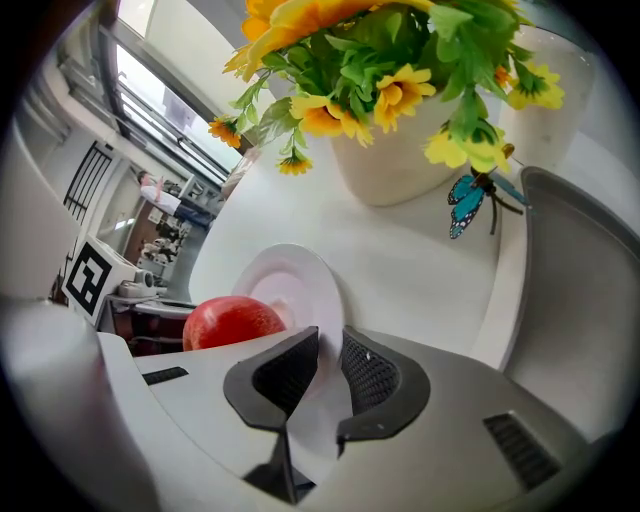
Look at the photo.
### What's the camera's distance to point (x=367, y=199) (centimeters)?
13 cm.

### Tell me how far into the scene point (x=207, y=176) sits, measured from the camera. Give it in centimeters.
194 cm.

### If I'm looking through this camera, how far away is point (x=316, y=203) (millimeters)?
173 mm.

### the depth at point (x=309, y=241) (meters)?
0.16 m.

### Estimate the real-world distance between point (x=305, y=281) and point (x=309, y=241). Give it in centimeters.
5 cm.

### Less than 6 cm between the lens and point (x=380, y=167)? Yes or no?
No.

